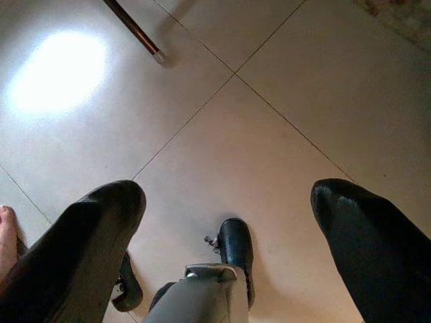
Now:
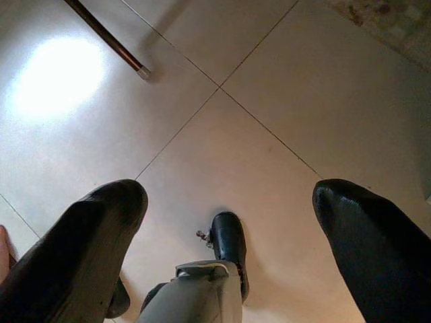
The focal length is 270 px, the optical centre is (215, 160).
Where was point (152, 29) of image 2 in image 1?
[168, 14]
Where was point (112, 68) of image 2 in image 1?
[127, 52]
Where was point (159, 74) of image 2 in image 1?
[175, 59]
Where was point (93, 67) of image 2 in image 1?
[108, 51]
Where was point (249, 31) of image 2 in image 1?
[265, 19]
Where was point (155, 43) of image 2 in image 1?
[172, 28]
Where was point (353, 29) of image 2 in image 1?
[368, 19]
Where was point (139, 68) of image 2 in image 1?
[155, 52]
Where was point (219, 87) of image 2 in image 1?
[234, 74]
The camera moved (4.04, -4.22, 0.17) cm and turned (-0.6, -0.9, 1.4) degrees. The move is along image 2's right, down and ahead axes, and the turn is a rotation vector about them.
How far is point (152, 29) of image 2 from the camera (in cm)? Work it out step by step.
In image 1: (168, 14)
Lens distortion: small
Without the rotation = (168, 14) rotated by (0.6, 0.9, -1.4) degrees = (169, 12)
Disparity in x = 169 - 152 = 17 px
Pixels from centre = 169 - 215 = -46 px
Depth = (focal length * move right - pixels from centre * move ahead) / disparity = (270 * 4.04 - (-46) * 0.17) / 17 = (1090.8 - (-7.82)) / 17 = 1098.62 / 17 = 64.6 cm
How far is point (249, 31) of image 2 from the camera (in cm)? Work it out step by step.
In image 1: (265, 19)
Lens distortion: small
Without the rotation = (265, 19) rotated by (0.6, 0.9, -1.4) degrees = (266, 14)
Disparity in x = 266 - 249 = 17 px
Pixels from centre = 266 - 215 = 51 px
Depth = (focal length * move right - pixels from centre * move ahead) / disparity = (270 * 4.04 - 51 * 0.17) / 17 = (1090.8 - 8.67) / 17 = 1082.13 / 17 = 63.7 cm
